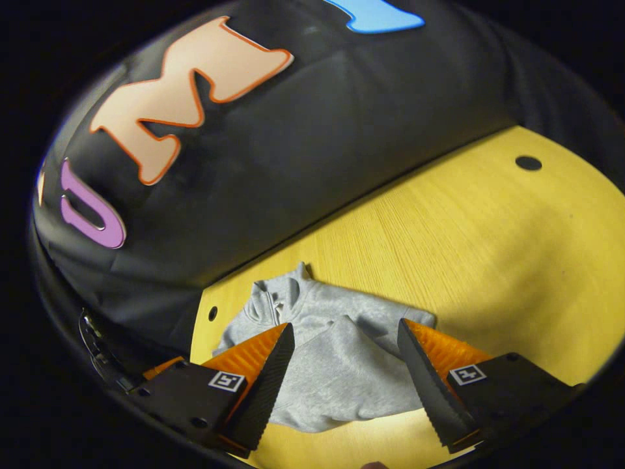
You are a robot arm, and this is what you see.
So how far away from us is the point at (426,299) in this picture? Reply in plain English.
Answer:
In camera coordinates, the point at (426,299) has a depth of 22.3 centimeters.
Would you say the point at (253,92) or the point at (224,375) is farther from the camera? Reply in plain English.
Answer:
Of the point at (253,92) and the point at (224,375), the camera is farther from the point at (253,92).
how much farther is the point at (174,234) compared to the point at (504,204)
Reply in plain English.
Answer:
The depth of the point at (174,234) exceeds that of the point at (504,204) by 19.2 centimeters.
